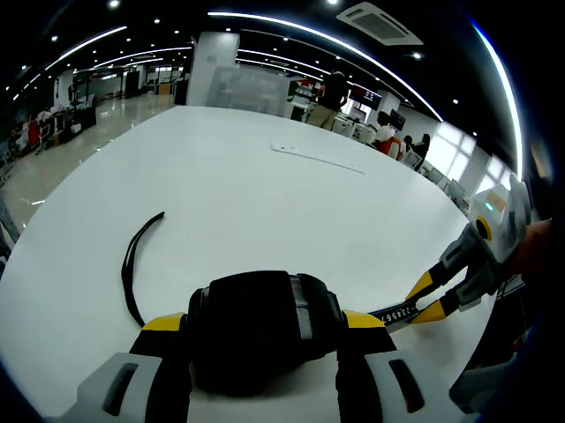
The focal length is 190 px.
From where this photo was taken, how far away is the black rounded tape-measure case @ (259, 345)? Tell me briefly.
Somewhere near 6.0 cm.
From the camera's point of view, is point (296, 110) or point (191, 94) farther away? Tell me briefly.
Point (191, 94).
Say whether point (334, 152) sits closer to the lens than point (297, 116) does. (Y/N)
Y.
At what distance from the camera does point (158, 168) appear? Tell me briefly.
Roughly 27.2 cm from the viewpoint.
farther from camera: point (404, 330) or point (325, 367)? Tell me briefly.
My answer is point (404, 330).
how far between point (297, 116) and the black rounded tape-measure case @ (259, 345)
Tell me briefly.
Around 382.5 cm, point to point.
